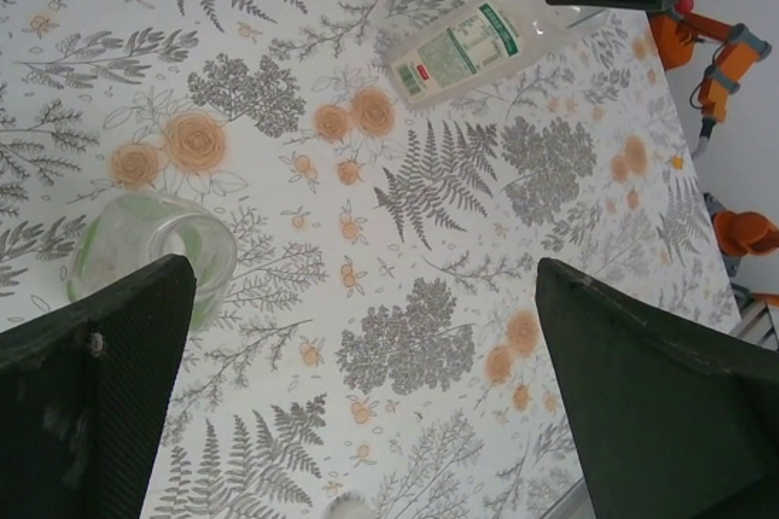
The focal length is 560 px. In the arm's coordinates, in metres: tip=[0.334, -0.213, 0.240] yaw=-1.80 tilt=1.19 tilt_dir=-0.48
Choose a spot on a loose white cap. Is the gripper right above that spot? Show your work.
Loose white cap: at (353, 518)
Going straight down, the gripper lands at: (165, 306)
Gap right in the image ≈ 0.139 m
Gap up in the image ≈ -0.136 m
Image right, in the arm's axes = (cos(yaw), sin(yaw)) = (cos(-1.80), sin(-1.80)) = (-0.227, -0.974)
Image up, in the arm's axes = (-sin(yaw), cos(yaw)) = (0.974, -0.227)
Move = gap right × image right + gap up × image up = 0.139 × (-0.227, -0.974) + (-0.136) × (0.974, -0.227) = (-0.164, -0.105) m
New position = tip + move = (0.334, -0.213) + (-0.164, -0.105) = (0.170, -0.318) m
Distance to move = √((-0.164)² + (-0.105)²) = 0.195 m
Lined up (within 0.02 m)? 0.195 ≥ 0.02, so no
